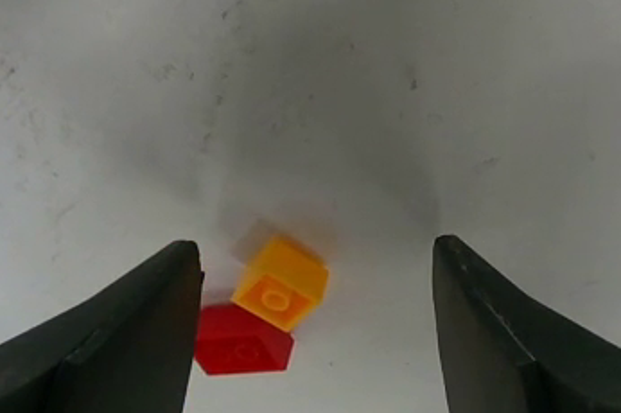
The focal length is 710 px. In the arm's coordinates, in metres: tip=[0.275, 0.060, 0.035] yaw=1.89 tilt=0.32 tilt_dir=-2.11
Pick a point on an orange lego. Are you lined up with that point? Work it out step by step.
Orange lego: at (279, 289)
Going straight down, the gripper lands at: (328, 216)
Gap right in the image ≈ -0.009 m
Gap up in the image ≈ -0.015 m
Image right, in the arm's axes = (cos(yaw), sin(yaw)) = (cos(1.89), sin(1.89)) = (-0.314, 0.949)
Image up, in the arm's axes = (-sin(yaw), cos(yaw)) = (-0.949, -0.314)
Move = gap right × image right + gap up × image up = -0.009 × (-0.314, 0.949) + (-0.015) × (-0.949, -0.314) = (0.017, -0.004) m
Goal = tip + move = (0.275, 0.060) + (0.017, -0.004) = (0.292, 0.056) m
Distance to move = √(0.017² + (-0.004)²) = 0.017 m
Lined up (within 0.02 m)? 0.017 < 0.02, so yes
